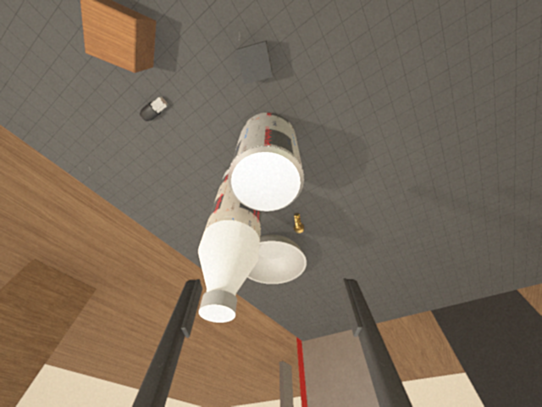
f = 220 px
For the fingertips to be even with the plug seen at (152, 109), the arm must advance 21.1 centimetres.
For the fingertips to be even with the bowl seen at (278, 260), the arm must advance 22.3 centimetres.
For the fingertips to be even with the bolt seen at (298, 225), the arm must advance 21.4 centimetres.
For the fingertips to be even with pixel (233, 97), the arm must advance 22.3 centimetres.
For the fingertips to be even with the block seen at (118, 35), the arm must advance 17.9 centimetres.
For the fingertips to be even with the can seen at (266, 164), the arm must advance 11.3 centimetres.
